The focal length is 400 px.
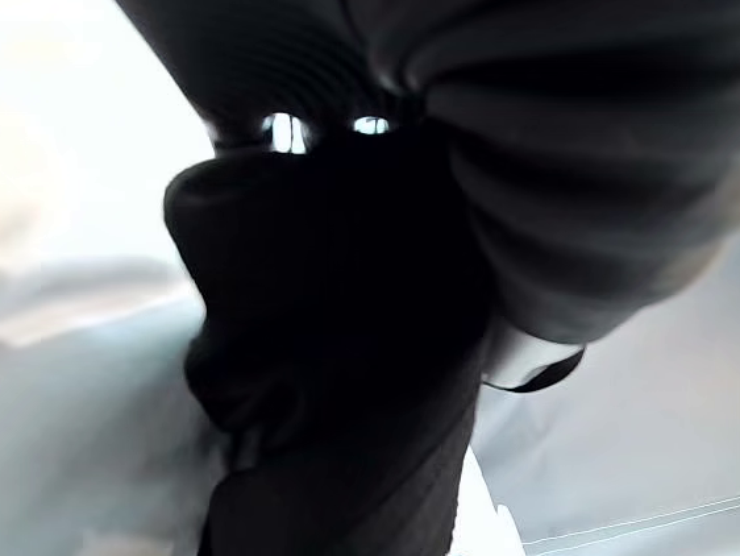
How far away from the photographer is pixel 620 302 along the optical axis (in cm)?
6.5

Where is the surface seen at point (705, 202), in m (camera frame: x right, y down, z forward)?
(0.043, -0.010, 0.050)

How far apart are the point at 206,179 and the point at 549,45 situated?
0.07 m

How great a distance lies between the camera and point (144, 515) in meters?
0.10

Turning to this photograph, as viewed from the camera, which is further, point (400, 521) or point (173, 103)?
point (173, 103)

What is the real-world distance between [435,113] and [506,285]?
34 mm

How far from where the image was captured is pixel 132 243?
124 mm

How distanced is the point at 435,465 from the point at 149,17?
0.332ft

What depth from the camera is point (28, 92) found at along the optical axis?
0.12 metres

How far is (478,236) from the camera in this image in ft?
0.23

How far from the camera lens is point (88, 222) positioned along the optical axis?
0.12m

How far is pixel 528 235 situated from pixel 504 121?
0.71 inches

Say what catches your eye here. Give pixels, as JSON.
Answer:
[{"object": "black cloth", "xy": [340, 394]}]

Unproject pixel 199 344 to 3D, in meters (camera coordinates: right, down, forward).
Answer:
(-0.041, 0.016, 0.097)

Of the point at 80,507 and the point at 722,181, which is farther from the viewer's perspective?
the point at 80,507

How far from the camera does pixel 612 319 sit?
2.79 inches

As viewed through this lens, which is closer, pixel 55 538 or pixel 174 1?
pixel 174 1

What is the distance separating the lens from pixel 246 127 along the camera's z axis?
0.305 ft
